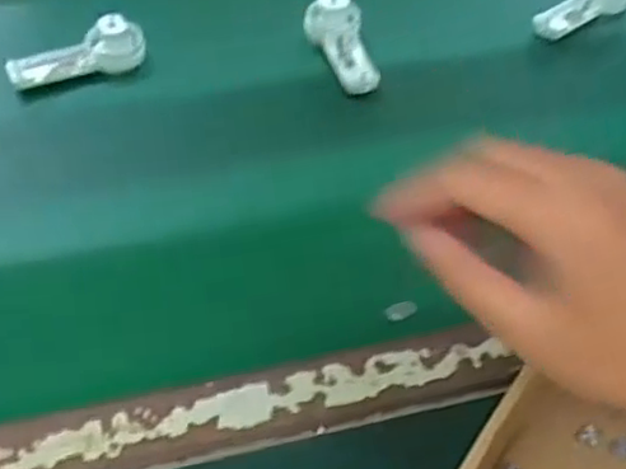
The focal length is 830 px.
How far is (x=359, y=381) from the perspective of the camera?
0.42 meters

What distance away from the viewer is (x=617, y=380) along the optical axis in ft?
0.90

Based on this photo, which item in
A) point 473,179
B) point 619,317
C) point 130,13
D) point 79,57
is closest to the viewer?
point 619,317

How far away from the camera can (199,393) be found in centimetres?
40.8

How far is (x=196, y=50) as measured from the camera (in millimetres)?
609

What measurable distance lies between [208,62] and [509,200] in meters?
0.36

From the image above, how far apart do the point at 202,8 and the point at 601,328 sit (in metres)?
0.46

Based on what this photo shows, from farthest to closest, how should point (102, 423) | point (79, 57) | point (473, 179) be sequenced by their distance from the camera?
1. point (79, 57)
2. point (102, 423)
3. point (473, 179)

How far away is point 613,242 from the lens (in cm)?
26.8

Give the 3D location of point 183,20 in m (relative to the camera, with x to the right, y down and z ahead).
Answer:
(-0.097, -0.160, 0.629)

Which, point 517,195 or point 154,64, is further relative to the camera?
point 154,64

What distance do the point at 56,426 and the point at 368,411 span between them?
149 millimetres

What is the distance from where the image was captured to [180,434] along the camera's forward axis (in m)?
0.40

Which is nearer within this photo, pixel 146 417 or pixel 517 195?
pixel 517 195

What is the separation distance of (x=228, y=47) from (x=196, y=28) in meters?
0.03

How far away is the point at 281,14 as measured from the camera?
63.1 cm

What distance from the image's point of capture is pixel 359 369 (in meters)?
0.42

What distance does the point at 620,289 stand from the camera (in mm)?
267

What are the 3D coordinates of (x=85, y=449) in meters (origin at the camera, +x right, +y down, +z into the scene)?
(-0.106, 0.100, 0.388)

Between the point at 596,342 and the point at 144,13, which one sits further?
the point at 144,13

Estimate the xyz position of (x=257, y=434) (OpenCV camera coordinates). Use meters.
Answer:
(-0.026, 0.095, 0.394)
